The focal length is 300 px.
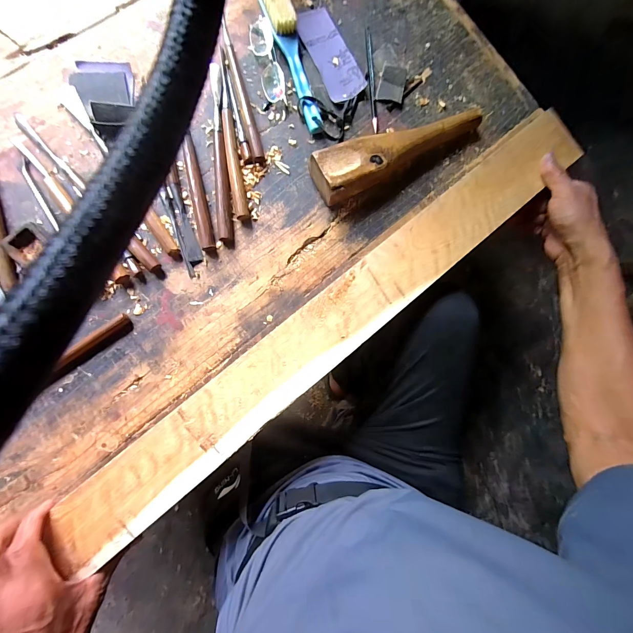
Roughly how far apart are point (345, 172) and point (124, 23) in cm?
38.2

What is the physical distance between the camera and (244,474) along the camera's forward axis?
0.482m

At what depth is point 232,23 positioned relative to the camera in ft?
1.450

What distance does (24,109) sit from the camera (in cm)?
39.7

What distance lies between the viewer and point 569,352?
1.252 feet

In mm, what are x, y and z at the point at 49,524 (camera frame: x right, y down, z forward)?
(-277, 216, 310)

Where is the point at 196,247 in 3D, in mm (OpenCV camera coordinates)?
(-163, -94, 407)

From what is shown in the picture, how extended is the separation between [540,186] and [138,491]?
0.623m

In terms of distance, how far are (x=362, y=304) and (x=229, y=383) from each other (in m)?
0.184

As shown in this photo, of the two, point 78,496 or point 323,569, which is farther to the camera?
point 78,496

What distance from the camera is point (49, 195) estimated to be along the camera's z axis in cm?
39.0

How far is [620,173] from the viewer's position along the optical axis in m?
1.126

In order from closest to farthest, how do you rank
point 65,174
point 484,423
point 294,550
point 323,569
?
point 323,569 < point 294,550 < point 65,174 < point 484,423

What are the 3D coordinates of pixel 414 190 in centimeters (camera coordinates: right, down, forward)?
(15.0, -19.4, 46.1)

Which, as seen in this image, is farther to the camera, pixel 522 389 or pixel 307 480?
pixel 522 389

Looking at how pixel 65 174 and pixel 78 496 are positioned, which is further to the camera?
pixel 65 174

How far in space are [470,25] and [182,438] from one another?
2.485 feet

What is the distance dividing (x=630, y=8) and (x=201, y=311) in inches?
73.84

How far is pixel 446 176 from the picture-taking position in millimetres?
469

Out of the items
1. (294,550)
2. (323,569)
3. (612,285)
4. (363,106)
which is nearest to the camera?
(323,569)

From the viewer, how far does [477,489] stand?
92.3cm

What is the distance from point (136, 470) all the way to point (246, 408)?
13.2 centimetres

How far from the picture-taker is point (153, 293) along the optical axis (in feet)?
1.318
